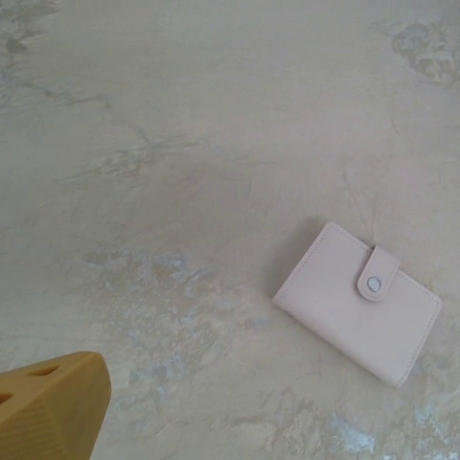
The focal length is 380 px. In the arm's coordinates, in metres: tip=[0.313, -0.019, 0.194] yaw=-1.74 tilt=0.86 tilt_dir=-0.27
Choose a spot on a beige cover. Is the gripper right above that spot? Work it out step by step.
Beige cover: at (349, 291)
Going straight down, the gripper lands at: (259, 376)
Gap right in the image ≈ 0.060 m
Gap up in the image ≈ 0.056 m
Image right, in the arm's axes = (cos(yaw), sin(yaw)) = (cos(-1.74), sin(-1.74)) = (-0.168, -0.986)
Image up, in the arm's axes = (-sin(yaw), cos(yaw)) = (0.986, -0.168)
Move = gap right × image right + gap up × image up = 0.060 × (-0.168, -0.986) + 0.056 × (0.986, -0.168) = (0.045, -0.069) m
Goal = tip + move = (0.313, -0.019) + (0.045, -0.069) = (0.358, -0.088) m
Distance to move = √(0.045² + (-0.069)²) = 0.082 m
Lined up (within 0.02 m)? 0.082 ≥ 0.02, so no
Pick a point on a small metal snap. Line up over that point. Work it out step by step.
Small metal snap: at (374, 283)
Going straight down, the gripper lands at: (259, 376)
Gap right in the image ≈ 0.079 m
Gap up in the image ≈ 0.062 m
Image right, in the arm's axes = (cos(yaw), sin(yaw)) = (cos(-1.74), sin(-1.74)) = (-0.168, -0.986)
Image up, in the arm's axes = (-sin(yaw), cos(yaw)) = (0.986, -0.168)
Move = gap right × image right + gap up × image up = 0.079 × (-0.168, -0.986) + 0.062 × (0.986, -0.168) = (0.048, -0.088) m
Goal = tip + move = (0.313, -0.019) + (0.048, -0.088) = (0.361, -0.107) m
Distance to move = √(0.048² + (-0.088)²) = 0.100 m
Lined up before the move (within 0.02 m)? 0.100 ≥ 0.02, so no
